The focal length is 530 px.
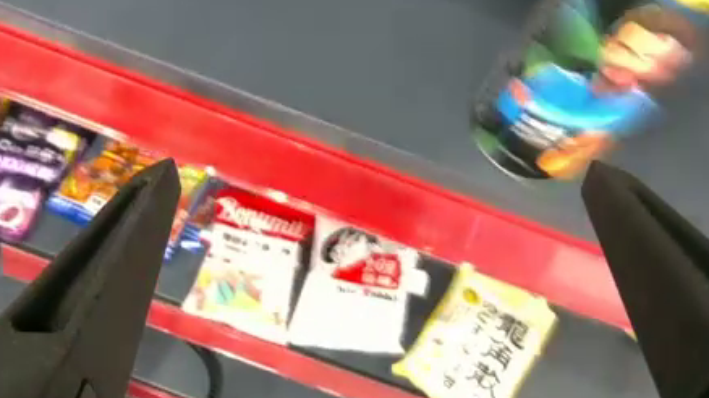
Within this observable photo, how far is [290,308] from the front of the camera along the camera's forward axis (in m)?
0.644

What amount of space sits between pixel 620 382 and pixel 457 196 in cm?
57.5

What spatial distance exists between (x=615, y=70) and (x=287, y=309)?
49.5 centimetres

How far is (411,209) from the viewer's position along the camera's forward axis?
0.273m

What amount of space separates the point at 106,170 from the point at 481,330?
1.653 feet

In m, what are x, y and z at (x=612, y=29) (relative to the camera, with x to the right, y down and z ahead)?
(0.097, -0.064, 0.204)

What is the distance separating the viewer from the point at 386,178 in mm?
268

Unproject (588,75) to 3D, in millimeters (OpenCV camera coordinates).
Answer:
(95, -50, 220)

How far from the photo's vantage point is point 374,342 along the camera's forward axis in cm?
63.9

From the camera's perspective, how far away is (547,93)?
0.237 meters

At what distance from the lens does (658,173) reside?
11.98 inches

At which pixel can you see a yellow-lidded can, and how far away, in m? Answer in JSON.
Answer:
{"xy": [599, 67], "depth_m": 0.215}

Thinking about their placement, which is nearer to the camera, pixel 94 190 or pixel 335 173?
pixel 335 173

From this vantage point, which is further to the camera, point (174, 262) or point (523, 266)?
point (174, 262)

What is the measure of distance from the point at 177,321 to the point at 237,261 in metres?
0.100

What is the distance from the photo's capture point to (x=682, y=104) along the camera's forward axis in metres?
0.341

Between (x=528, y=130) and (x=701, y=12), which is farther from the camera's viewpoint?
(x=528, y=130)

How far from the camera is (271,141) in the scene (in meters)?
0.271
